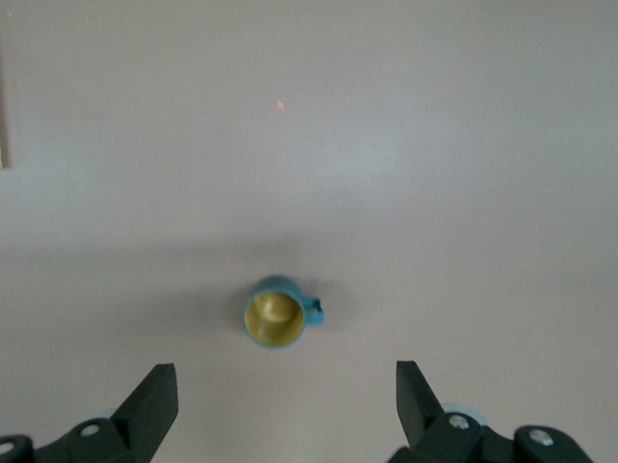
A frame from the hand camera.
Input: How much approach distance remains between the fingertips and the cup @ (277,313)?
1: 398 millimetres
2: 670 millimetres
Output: 1
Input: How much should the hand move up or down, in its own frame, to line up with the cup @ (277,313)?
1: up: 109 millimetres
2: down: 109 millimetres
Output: 2
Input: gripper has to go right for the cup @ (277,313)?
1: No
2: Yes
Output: 1
